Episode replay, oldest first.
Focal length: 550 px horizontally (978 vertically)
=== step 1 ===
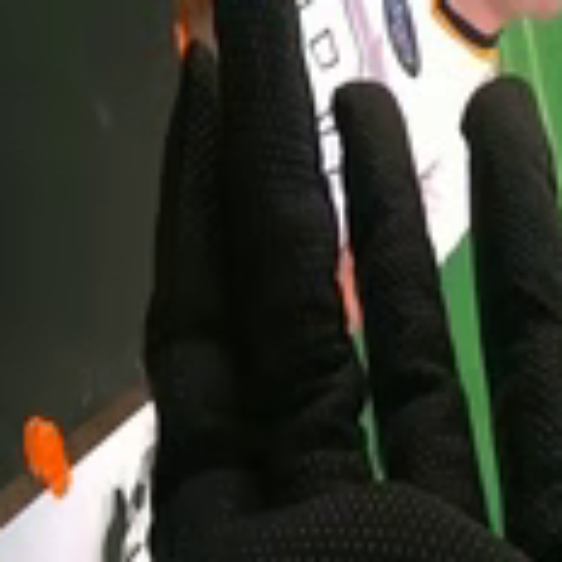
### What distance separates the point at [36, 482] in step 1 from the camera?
around 8.5 inches

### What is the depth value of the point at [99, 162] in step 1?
around 11.5 inches

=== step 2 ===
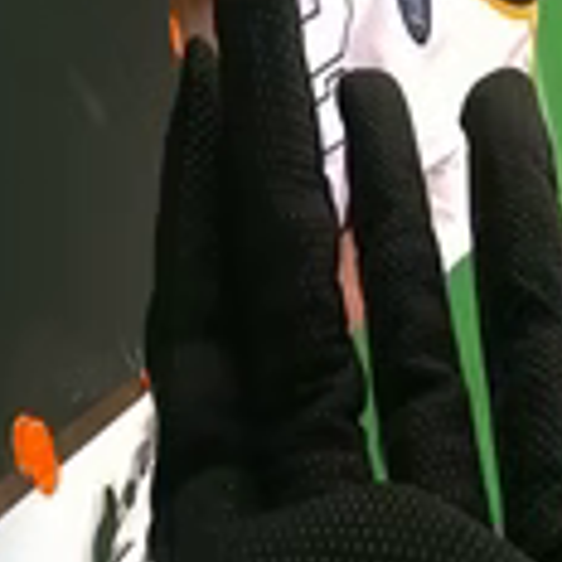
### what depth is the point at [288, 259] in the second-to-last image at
around 4.0 inches

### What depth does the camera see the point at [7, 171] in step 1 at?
around 9.2 inches

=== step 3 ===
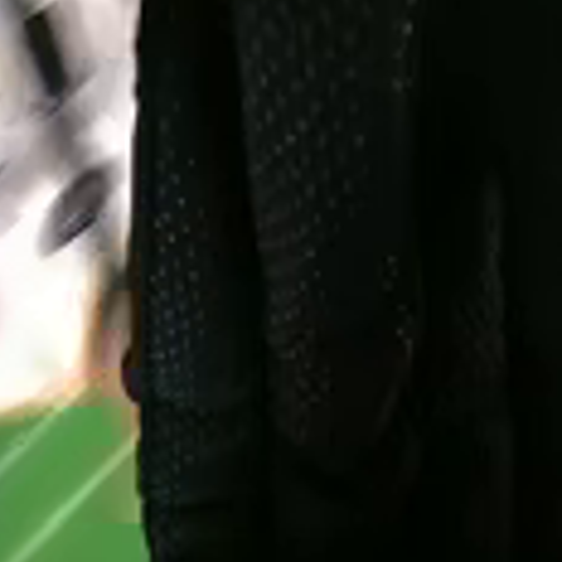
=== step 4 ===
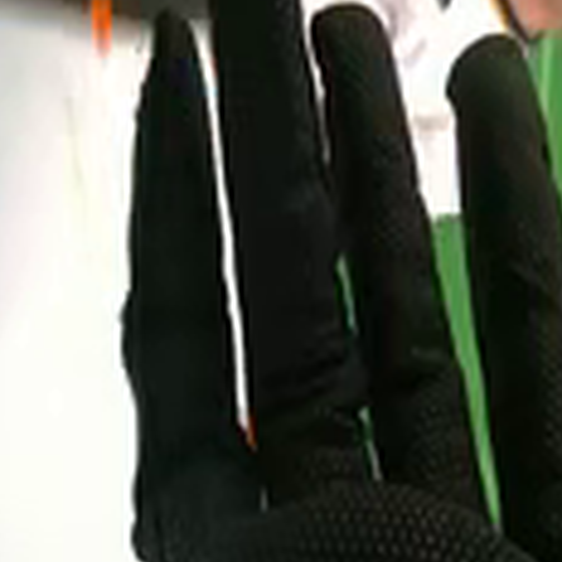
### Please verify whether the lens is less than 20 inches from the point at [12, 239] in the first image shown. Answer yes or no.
yes

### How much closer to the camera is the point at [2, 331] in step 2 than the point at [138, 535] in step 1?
1.5 inches

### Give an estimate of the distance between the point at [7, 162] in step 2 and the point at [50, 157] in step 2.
around 1.0 inches

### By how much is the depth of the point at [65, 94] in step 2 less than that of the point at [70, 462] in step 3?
38.5 inches

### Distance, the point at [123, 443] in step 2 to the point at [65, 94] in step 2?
around 3.8 inches

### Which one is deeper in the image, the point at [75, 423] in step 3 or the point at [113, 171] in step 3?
the point at [75, 423] in step 3

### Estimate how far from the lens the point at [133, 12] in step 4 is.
around 10.5 inches

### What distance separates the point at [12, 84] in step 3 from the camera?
around 28.3 inches

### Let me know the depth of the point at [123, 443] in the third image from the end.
around 10.5 inches

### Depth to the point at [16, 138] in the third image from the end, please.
around 9.7 inches

